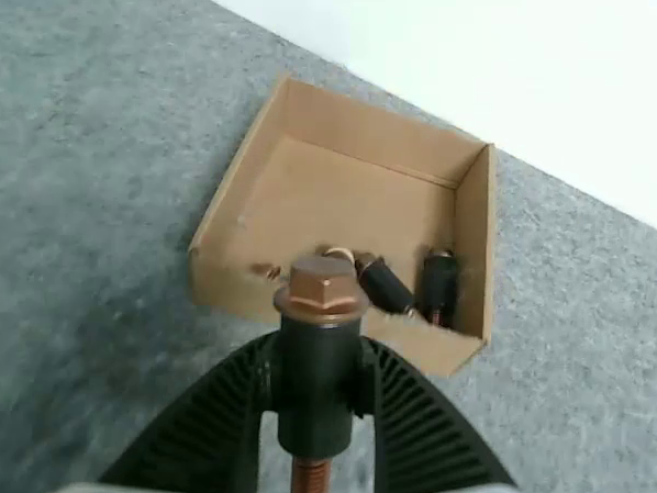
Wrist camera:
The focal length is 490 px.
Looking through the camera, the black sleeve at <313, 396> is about 114 mm away.
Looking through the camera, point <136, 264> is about 279 mm away.
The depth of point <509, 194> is 380 mm.
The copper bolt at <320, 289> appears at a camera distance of 109 mm.
